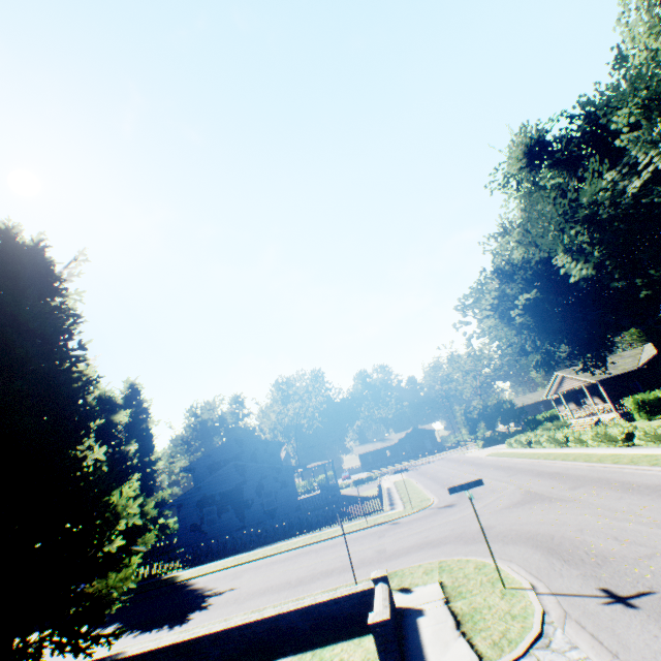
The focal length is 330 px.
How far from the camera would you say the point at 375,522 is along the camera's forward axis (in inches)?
803

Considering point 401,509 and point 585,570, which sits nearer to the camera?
point 585,570

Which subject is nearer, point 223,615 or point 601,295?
point 223,615

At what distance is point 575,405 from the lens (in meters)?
46.3

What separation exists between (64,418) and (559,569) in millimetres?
15288

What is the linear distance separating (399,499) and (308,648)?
19.5m

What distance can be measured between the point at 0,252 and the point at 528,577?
763 inches

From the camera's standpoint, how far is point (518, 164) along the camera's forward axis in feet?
75.3

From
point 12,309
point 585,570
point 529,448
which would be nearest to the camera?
point 585,570

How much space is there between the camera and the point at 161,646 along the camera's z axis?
9.15 metres

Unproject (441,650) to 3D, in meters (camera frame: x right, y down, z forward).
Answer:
(2.23, 6.43, 6.64)

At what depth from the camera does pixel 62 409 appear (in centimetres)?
1074

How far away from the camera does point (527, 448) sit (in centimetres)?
3400

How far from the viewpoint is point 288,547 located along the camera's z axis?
20.4 m

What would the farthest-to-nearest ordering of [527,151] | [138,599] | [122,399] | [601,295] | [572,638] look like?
[122,399], [527,151], [601,295], [138,599], [572,638]

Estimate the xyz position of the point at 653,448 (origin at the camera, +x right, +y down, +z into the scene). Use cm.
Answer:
(1773, 650, 1816)

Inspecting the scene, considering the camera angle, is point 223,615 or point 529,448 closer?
point 223,615

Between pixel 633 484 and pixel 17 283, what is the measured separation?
1001 inches

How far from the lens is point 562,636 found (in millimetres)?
6145

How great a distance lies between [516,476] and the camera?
867 inches

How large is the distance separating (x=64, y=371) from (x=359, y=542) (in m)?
15.4

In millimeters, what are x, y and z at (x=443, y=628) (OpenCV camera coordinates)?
(2514, 6624, 7348)

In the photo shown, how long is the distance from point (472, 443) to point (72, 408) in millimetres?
70350
